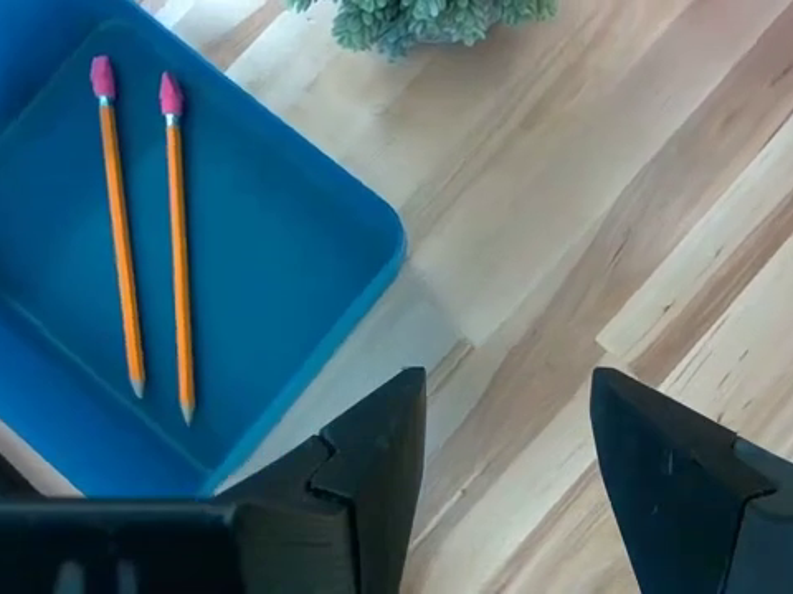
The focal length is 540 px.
**Question:** Does pushing the gripper 10 centimeters ahead make its fingertips undershoot the blue bin near [294, 240]?
**Answer:** Yes.

**Question:** Tell me: right or left, which direction moves the gripper toward the blue bin near [294, 240]?
**Answer:** Left.

**Question:** Toward the plain pink eraser near [104, 88]: must the blue bin near [294, 240] shift left or right in the frame?
**Answer:** Left.

**Question:** After a forward step of 40 centimeters, would the gripper's fingertips sit beyond the plain pink eraser near [104, 88]?
**Answer:** Yes.

**Question:** For the blue bin near [294, 240] to reach the plain pink eraser near [104, 88], which vertical direction in the image does it need to move?
**Answer:** Up.

